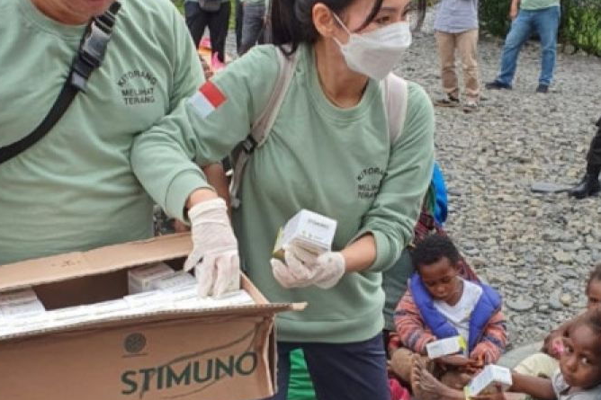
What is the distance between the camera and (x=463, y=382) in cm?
436

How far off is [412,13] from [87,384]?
4.80 feet

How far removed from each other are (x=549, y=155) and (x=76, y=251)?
7.30 meters

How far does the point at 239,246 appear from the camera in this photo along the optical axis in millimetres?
2271

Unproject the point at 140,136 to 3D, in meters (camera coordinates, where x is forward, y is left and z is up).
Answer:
(2.03, 0.33, 0.13)

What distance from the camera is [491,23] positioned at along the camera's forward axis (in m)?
15.9

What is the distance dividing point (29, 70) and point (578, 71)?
41.0ft

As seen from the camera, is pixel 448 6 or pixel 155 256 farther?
pixel 448 6

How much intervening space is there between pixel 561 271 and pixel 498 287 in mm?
473

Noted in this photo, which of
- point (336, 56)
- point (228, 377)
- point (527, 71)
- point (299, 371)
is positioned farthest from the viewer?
point (527, 71)

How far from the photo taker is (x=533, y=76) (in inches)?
502

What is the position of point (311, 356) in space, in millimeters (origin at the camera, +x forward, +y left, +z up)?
(2339, -27, -366)

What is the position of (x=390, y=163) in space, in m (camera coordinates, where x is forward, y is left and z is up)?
(2.34, -0.21, 0.09)

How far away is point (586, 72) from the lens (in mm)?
13421

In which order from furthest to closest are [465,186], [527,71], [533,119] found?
[527,71] > [533,119] > [465,186]

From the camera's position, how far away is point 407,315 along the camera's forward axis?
450cm

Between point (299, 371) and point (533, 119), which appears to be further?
point (533, 119)

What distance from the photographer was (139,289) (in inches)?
74.1

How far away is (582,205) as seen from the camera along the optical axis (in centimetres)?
736

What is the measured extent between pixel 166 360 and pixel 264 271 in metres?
0.53

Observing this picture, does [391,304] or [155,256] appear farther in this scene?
[391,304]

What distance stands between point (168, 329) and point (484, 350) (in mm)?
2886

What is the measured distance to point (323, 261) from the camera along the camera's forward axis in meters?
2.02
